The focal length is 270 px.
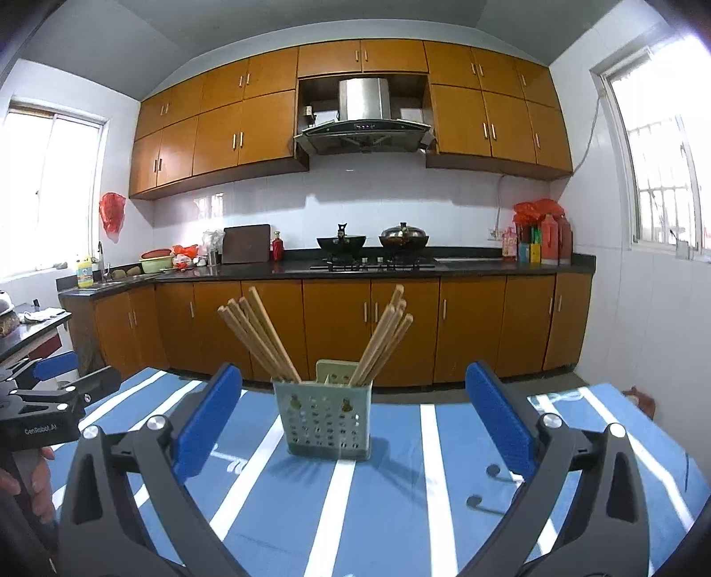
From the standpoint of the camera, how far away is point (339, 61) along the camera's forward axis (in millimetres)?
1401

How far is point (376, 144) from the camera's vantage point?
1705 mm

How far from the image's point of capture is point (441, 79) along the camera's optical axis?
138.0 cm

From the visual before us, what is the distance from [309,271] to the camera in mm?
1505

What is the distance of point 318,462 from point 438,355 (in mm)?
1306

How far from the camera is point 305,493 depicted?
286mm

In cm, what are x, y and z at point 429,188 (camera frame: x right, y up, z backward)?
(55.5, 75.4, -188.7)

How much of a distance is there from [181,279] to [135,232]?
1.026 m

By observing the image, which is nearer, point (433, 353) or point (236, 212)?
point (433, 353)

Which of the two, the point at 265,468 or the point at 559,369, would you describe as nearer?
the point at 265,468

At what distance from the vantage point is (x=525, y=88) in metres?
1.315

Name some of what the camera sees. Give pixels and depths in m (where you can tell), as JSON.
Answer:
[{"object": "blue striped tablecloth", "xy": [400, 497], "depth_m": 0.277}, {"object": "small side table", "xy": [28, 329]}, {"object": "pale green perforated utensil holder", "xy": [328, 419], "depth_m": 0.341}]

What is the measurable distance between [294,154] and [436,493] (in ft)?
5.872

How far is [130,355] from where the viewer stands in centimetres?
128.6

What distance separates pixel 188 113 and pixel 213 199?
806 mm

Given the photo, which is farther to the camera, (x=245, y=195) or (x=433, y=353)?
(x=245, y=195)

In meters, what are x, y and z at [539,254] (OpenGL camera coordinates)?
(1.344, 0.251, -1.643)

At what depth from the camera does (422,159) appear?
185.3 centimetres
